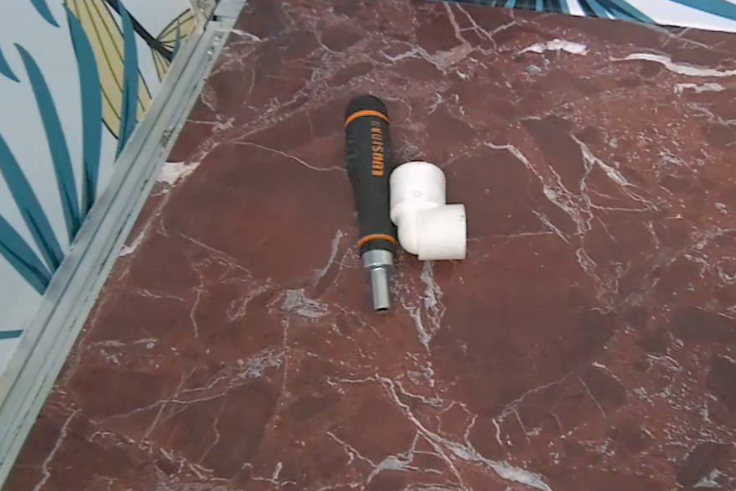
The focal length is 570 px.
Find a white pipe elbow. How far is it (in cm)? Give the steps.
Location: (432, 226)
Endpoints: (425, 163), (430, 259)
Apparent size = sqrt((430 - 425)^2 + (259 - 163)^2) = 96 px
Actual size: about 6.1 cm
Depth = focal length * actual size / apparent size = 570 * 6.1 / 96 = 36.2 cm
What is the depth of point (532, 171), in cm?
41.6
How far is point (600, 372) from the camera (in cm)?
34.6
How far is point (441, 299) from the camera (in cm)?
37.2
